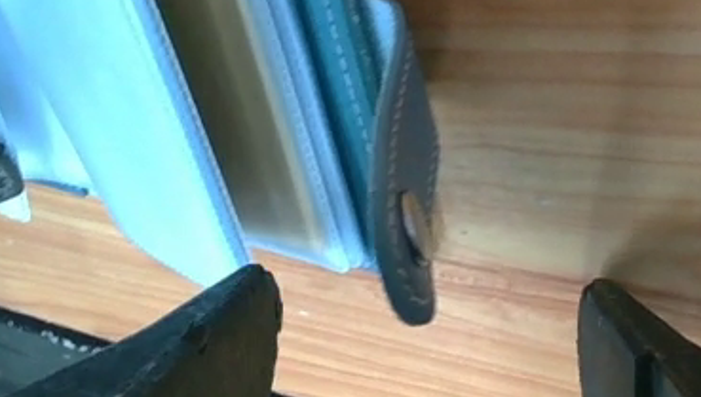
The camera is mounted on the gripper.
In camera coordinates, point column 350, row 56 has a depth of 5.2 in.
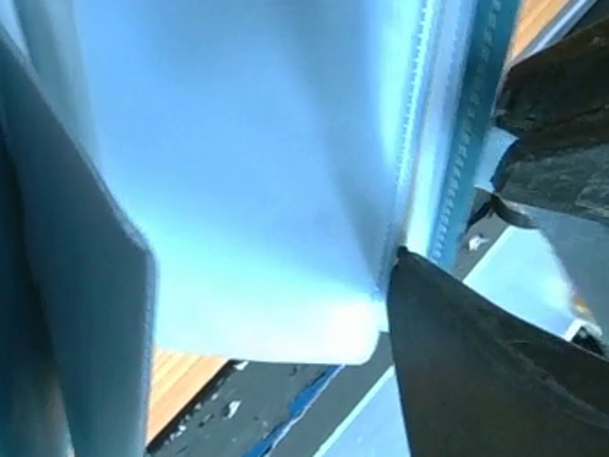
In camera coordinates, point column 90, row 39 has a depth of 3.9 in.
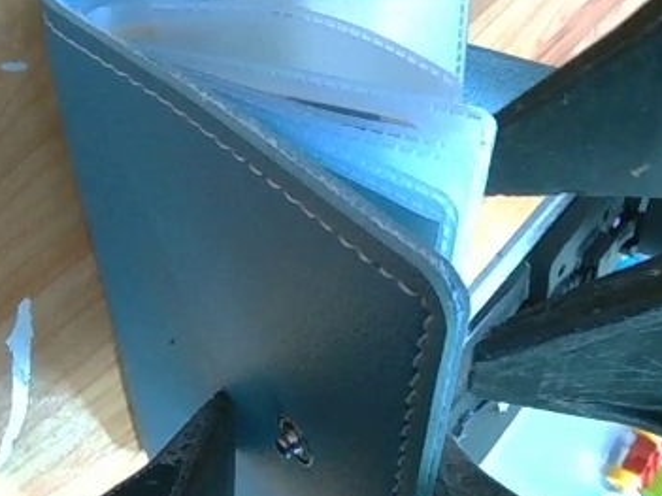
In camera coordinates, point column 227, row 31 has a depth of 4.8 in.
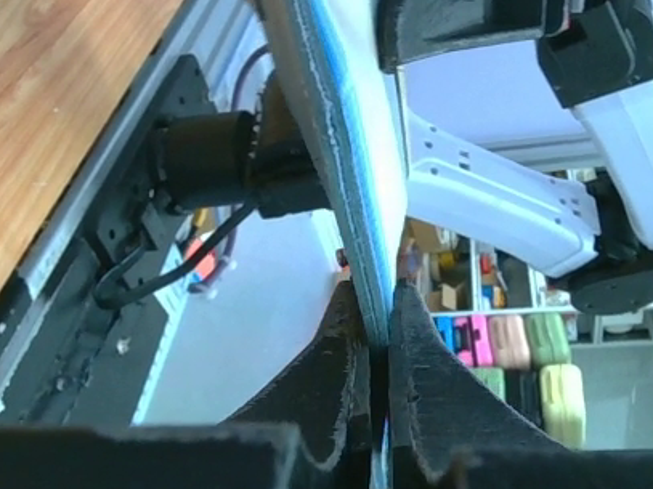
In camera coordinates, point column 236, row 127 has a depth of 17.6 in.
